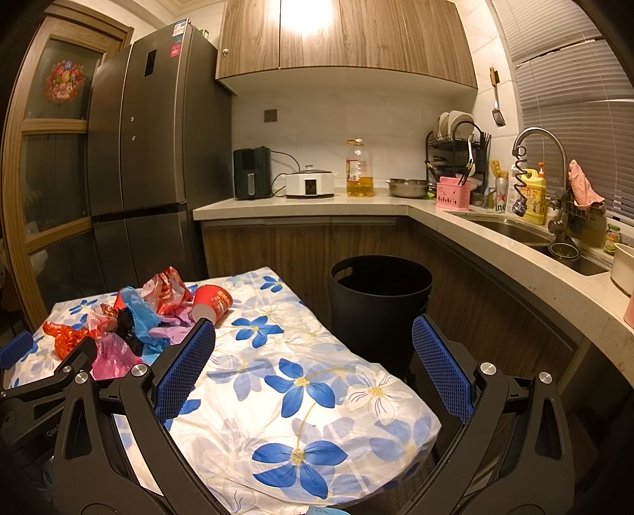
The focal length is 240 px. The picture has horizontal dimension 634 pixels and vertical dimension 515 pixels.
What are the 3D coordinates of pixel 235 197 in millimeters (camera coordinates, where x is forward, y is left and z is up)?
(1420, 484, 337)

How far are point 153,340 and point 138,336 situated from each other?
28mm

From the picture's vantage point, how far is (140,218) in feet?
2.977

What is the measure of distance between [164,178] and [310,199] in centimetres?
72.5

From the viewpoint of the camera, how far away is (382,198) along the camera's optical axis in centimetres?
120.8

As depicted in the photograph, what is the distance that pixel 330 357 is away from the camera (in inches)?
13.93

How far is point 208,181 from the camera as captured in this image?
115.9 centimetres

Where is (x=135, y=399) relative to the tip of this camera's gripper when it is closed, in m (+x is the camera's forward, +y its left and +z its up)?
(-0.080, 0.057, -0.010)

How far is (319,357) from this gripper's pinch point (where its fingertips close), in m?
0.258

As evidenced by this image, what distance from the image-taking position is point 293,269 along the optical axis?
1.100 meters

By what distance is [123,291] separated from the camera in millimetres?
303

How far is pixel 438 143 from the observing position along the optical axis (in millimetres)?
1241

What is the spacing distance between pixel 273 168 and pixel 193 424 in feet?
4.847

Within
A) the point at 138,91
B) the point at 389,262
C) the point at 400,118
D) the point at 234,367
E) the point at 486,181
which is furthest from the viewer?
the point at 400,118

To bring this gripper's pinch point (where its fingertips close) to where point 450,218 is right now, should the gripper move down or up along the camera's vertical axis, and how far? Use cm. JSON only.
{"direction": "up", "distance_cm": 13.8}

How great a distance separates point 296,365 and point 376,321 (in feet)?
0.544

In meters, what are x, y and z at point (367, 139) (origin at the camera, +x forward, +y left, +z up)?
(1.411, -0.347, 0.726)

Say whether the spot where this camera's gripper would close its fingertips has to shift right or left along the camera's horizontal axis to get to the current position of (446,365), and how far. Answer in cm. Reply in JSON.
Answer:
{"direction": "right", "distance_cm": 5.1}

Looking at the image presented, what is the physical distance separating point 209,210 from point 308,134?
819mm

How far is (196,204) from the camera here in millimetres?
1047

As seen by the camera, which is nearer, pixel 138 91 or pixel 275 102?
pixel 138 91

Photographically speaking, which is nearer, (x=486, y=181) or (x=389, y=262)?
(x=389, y=262)

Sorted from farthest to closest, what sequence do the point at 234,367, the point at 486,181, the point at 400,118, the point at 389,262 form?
the point at 400,118, the point at 486,181, the point at 389,262, the point at 234,367

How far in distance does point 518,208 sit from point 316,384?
1059 mm

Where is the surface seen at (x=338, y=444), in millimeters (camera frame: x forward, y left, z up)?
(212, -29, -223)

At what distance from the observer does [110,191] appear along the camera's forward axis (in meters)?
0.869

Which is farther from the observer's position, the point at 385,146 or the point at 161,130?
the point at 385,146
